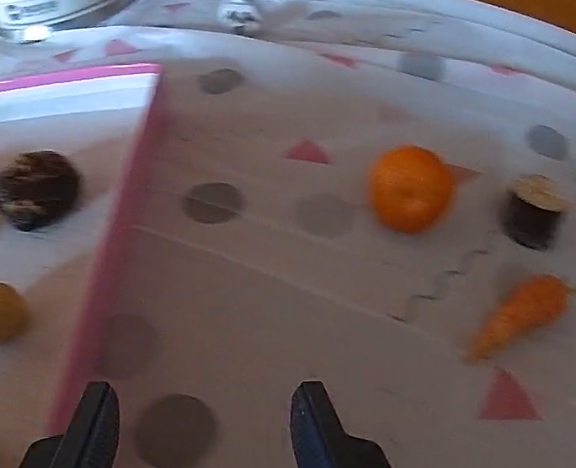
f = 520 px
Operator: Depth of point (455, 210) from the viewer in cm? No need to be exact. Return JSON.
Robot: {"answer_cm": 26}
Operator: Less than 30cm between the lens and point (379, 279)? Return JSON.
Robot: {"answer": true}
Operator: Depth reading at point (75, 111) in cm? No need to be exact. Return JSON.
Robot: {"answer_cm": 32}
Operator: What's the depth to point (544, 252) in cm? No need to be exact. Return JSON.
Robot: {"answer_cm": 25}
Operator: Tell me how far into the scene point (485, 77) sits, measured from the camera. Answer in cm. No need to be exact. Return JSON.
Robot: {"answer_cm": 32}
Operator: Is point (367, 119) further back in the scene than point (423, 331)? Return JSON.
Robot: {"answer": true}
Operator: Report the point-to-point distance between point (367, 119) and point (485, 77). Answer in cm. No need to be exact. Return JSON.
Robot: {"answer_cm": 9}
